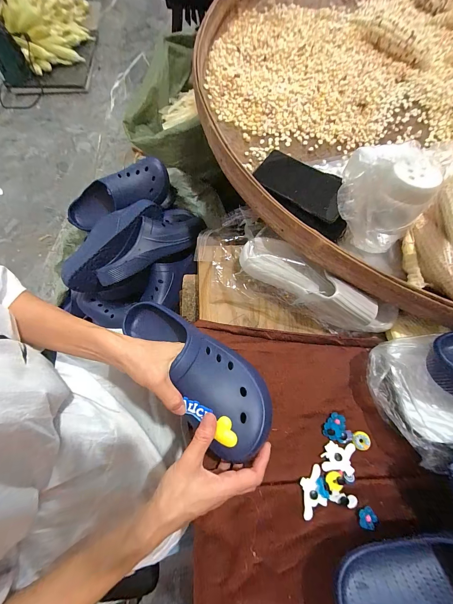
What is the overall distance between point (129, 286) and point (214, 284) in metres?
0.381

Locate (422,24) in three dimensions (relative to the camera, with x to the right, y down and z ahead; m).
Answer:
(0.523, -0.742, 0.671)

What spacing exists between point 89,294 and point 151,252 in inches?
9.33

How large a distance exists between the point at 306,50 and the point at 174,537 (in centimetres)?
105.4

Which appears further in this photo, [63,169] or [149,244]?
[63,169]

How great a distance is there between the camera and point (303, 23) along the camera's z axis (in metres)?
0.647

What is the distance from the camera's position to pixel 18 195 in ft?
4.474

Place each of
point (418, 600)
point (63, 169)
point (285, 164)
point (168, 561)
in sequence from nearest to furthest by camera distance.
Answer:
1. point (418, 600)
2. point (285, 164)
3. point (168, 561)
4. point (63, 169)

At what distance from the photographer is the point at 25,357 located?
0.274m

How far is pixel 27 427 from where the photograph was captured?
0.246 meters

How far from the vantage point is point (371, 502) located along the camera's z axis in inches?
13.64

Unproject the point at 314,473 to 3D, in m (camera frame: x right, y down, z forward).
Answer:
(0.122, 0.239, 0.350)

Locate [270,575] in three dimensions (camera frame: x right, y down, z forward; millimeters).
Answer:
(55, 344, 317)

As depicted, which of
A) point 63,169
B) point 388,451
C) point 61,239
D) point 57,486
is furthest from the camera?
point 63,169

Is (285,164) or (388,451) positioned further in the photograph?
(285,164)

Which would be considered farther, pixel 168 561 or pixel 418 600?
pixel 168 561

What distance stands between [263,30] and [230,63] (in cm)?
15.2

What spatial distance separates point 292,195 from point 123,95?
2058 mm

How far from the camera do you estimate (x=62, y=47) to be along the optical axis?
1793 mm

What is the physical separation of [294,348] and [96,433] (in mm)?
325

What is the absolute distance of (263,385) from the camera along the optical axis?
0.348 meters

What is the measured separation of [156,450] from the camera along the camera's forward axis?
1.366 ft

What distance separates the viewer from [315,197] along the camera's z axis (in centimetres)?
42.8
